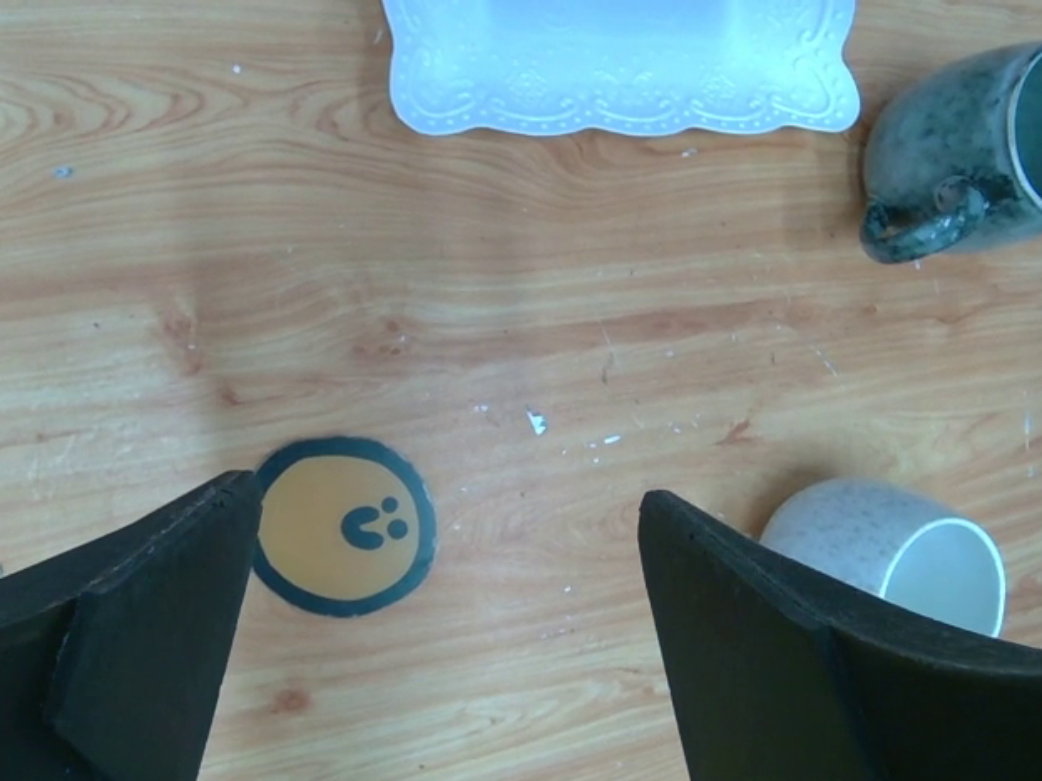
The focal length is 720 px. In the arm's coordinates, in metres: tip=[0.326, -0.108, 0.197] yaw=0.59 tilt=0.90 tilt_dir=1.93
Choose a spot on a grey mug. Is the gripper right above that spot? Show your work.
Grey mug: at (1002, 141)
Spot straight below the gripper: (337, 446)
Error right in the picture ≈ 0.280 m
Error up in the picture ≈ 0.141 m
Picture right, in the arm's axes = (cos(yaw), sin(yaw)) = (cos(0.59), sin(0.59)) = (0.831, 0.556)
Picture up, in the arm's axes = (-sin(yaw), cos(yaw)) = (-0.556, 0.831)
Move = error right × picture right + error up × picture up = 0.280 × (0.831, 0.556) + 0.141 × (-0.556, 0.831) = (0.154, 0.273) m
Goal = tip + move = (0.326, -0.108) + (0.154, 0.273) = (0.480, 0.165) m
Distance to move = √(0.154² + 0.273²) = 0.313 m
Lined up (within 0.02 m)? 0.313 ≥ 0.02, so no
